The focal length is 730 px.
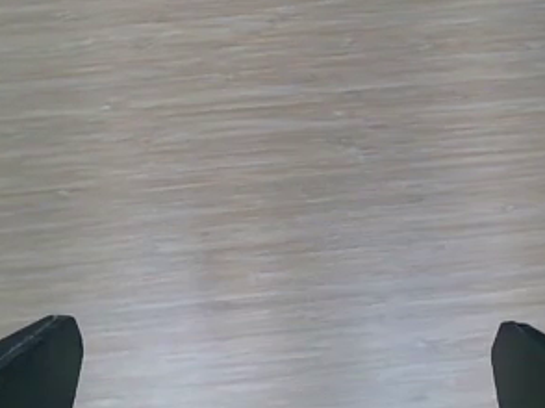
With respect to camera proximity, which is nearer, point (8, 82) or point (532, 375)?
point (532, 375)

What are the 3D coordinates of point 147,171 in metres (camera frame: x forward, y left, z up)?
(0.447, 0.076, 0.019)

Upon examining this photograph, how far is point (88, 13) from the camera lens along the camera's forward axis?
0.45m

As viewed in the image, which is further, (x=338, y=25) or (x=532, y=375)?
(x=338, y=25)

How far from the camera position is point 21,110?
1.466 feet

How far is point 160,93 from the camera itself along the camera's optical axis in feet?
1.48

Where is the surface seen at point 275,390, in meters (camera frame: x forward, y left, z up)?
(0.442, -0.002, -0.115)

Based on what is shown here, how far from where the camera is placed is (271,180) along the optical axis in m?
0.45

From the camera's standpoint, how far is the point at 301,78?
455 millimetres

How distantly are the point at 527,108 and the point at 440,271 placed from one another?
11.8 centimetres

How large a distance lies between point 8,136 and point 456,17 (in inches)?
11.31

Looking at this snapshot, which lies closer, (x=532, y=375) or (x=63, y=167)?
(x=532, y=375)

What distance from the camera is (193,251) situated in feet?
1.46

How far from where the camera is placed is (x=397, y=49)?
1.507ft

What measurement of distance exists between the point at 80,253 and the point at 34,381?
32.7cm

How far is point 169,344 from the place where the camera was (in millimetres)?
441

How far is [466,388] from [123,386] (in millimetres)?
213

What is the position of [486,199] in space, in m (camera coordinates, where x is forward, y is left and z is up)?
(0.456, -0.135, 0.003)

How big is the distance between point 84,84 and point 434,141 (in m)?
0.22

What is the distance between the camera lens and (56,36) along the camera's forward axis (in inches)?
17.75

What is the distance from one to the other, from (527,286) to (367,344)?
0.355 ft
